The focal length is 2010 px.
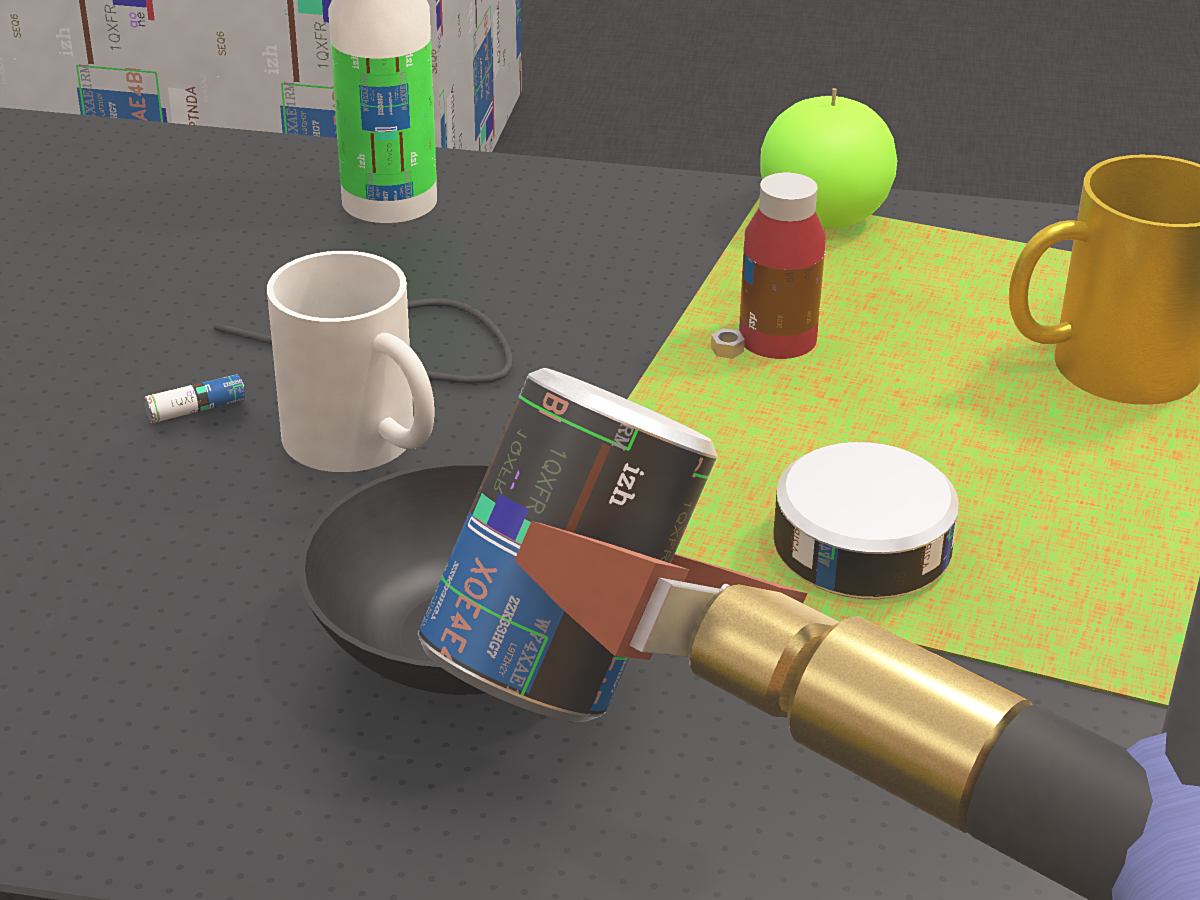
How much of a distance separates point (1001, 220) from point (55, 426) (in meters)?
0.576

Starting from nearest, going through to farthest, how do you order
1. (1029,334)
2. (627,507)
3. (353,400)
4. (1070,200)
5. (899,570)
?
(627,507) → (899,570) → (353,400) → (1029,334) → (1070,200)

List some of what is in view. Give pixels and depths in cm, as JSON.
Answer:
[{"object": "mug", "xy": [346, 362], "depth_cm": 97.2}]

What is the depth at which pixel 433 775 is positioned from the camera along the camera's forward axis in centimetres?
83.5

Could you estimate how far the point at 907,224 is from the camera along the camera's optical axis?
4.010 feet

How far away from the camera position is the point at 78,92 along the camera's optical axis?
8.944ft

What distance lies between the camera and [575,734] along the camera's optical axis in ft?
2.809

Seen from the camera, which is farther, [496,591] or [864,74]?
[864,74]

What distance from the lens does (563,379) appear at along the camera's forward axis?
702 mm

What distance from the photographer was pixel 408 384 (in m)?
1.012

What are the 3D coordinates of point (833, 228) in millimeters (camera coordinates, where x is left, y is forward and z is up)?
(-142, 1217, 134)

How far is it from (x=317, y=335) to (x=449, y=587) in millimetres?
286

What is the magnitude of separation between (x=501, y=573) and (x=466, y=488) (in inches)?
9.74

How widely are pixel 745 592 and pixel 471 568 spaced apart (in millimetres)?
101

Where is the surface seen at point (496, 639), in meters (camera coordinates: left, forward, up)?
(0.036, 0.693, -0.065)

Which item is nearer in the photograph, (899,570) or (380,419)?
(899,570)

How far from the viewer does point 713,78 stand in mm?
3235

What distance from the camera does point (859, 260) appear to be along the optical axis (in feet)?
3.891
